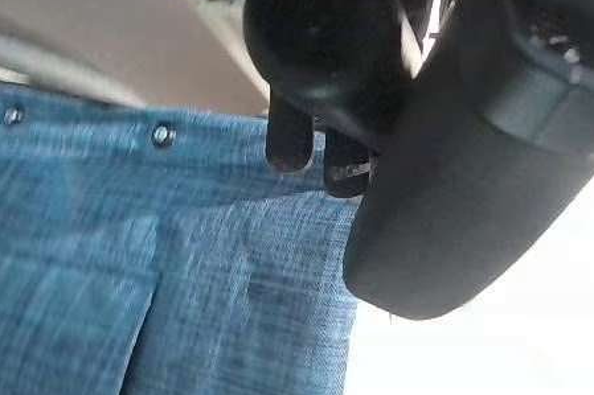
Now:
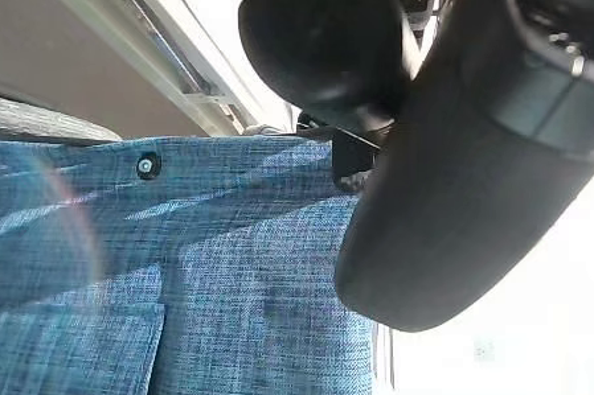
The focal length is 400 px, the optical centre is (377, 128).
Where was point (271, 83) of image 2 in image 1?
on the gripper
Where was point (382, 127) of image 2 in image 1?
on the gripper
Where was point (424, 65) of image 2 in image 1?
on the gripper
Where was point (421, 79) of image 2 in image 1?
on the gripper
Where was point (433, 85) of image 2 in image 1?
on the gripper
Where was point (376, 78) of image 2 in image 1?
on the gripper
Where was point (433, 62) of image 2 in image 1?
on the gripper
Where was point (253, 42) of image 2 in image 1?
on the gripper
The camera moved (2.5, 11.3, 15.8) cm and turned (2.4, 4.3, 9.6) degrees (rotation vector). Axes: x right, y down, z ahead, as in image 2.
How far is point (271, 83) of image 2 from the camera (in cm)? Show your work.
In image 1: it moves with the camera, so can't triangulate
Estimated depth ≈ 7.4 cm
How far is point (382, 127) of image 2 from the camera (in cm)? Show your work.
In image 1: it moves with the camera, so can't triangulate
Estimated depth ≈ 8.4 cm
